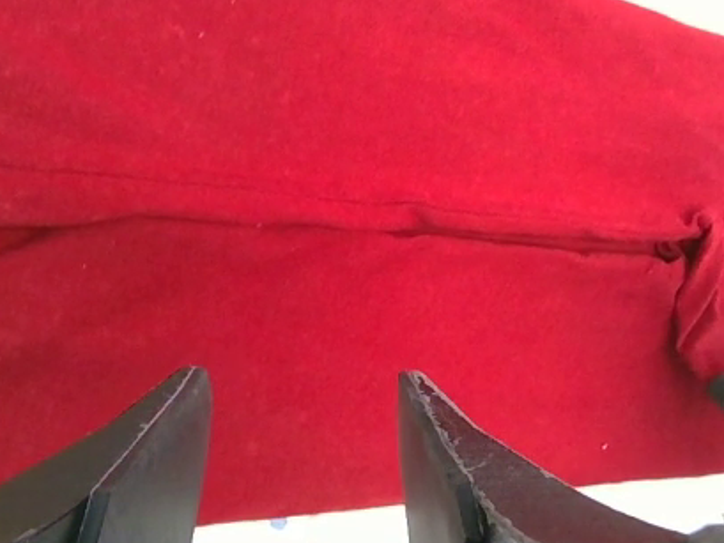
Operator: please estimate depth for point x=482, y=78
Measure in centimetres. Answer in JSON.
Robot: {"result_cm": 29.6}
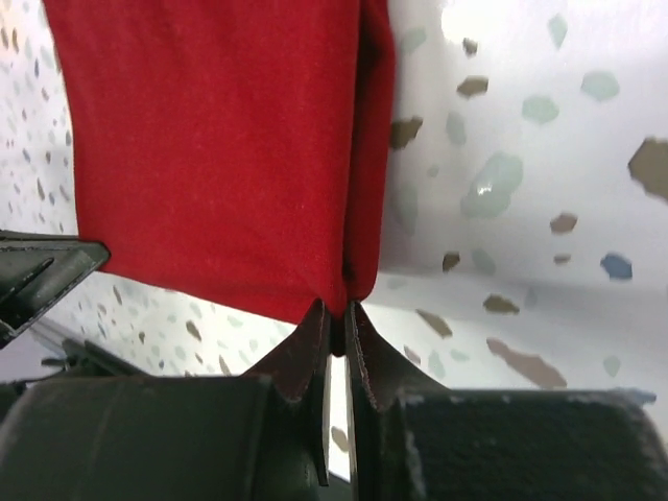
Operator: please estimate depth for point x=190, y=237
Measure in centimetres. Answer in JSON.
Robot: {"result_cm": 23.8}
